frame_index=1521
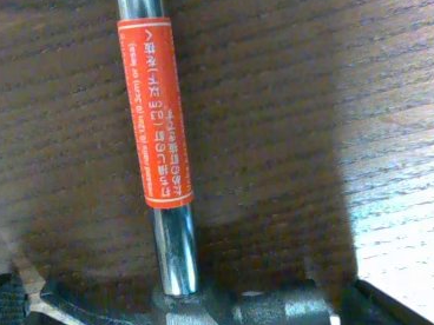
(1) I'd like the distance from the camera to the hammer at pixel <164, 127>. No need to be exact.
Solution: 73 mm
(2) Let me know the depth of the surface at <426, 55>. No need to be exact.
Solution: 84 mm
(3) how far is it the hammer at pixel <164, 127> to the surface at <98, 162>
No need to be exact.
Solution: 22 mm
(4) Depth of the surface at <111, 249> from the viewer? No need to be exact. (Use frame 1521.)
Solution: 92 mm
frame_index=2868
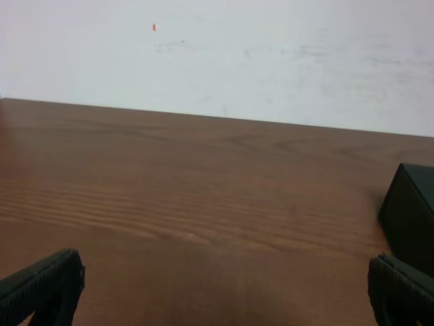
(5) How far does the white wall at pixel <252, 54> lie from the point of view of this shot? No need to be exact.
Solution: 545 mm
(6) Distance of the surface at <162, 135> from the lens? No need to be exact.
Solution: 540 mm
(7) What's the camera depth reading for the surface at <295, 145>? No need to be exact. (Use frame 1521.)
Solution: 87 mm
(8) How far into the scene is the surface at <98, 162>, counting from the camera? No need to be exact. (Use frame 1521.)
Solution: 85 mm
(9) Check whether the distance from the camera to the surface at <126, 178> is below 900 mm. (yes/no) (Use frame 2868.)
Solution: Yes
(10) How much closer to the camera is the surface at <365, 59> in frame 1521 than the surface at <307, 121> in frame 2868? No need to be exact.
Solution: 519 mm
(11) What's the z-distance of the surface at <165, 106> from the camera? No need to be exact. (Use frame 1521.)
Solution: 72 mm
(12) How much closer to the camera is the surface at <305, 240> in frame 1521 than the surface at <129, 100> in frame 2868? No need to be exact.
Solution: 534 mm
